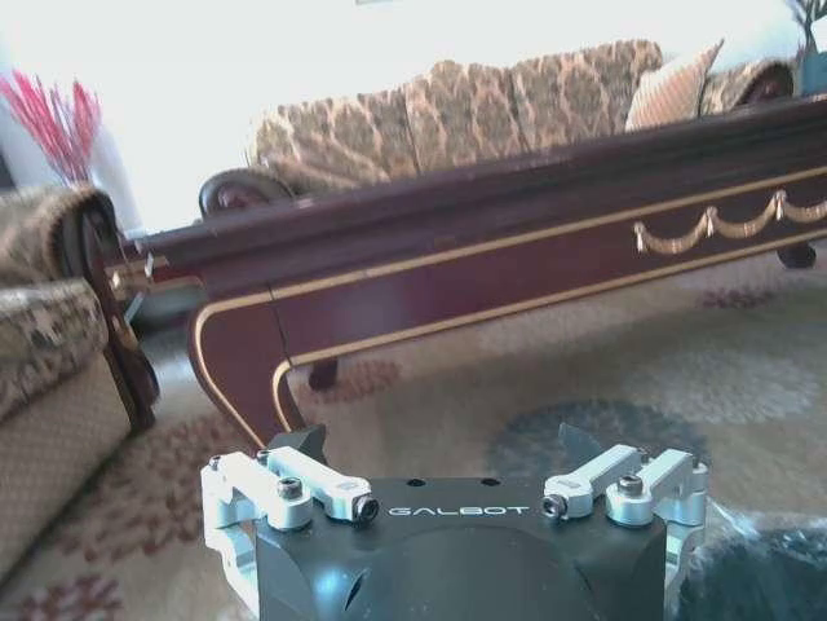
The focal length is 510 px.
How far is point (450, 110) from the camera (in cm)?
236.9
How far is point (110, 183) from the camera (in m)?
2.50
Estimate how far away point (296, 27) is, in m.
2.47
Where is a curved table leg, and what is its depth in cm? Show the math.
Pixel: (237, 348)
Opposite edges: (202, 384), (288, 359)
Span in the image = √((288 - 202)² + (384 - 359)²) = 90 px
Physical span ≈ 11.5 cm
Depth = focal length × physical span / span in the image = 510 × 11.5 / 90 = 65.2 cm
